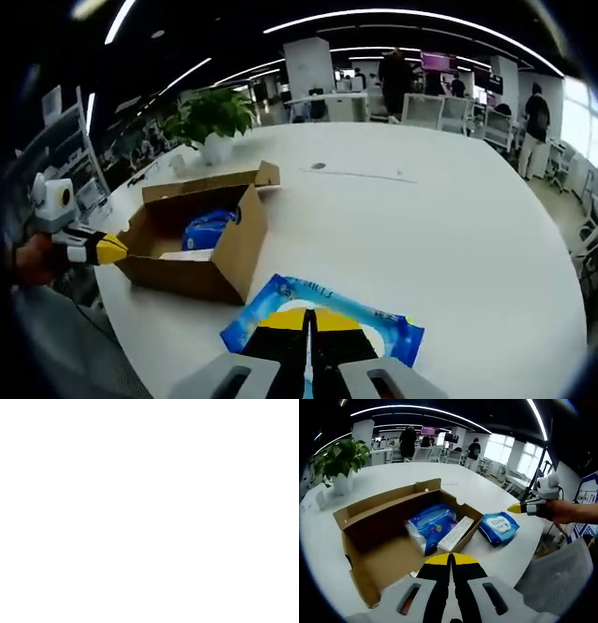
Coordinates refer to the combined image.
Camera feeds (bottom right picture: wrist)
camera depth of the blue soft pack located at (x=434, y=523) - 21.6 cm
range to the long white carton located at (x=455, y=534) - 20.0 cm
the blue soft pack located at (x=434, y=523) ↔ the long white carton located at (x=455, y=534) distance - 5.2 cm
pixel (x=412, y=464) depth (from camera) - 82.1 cm
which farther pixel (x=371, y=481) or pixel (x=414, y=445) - Pixel (x=414, y=445)
